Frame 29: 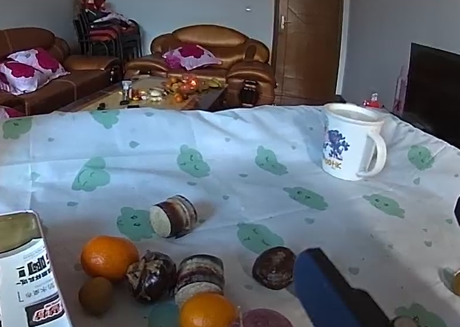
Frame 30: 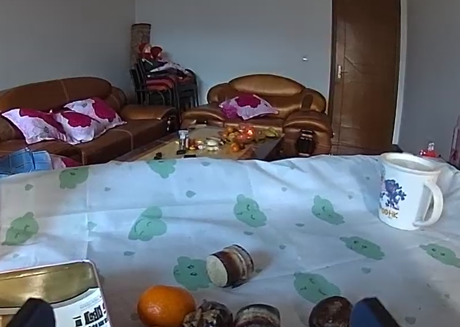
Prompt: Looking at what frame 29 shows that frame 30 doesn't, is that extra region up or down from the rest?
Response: down

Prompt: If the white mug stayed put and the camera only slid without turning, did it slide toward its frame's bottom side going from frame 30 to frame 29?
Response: yes

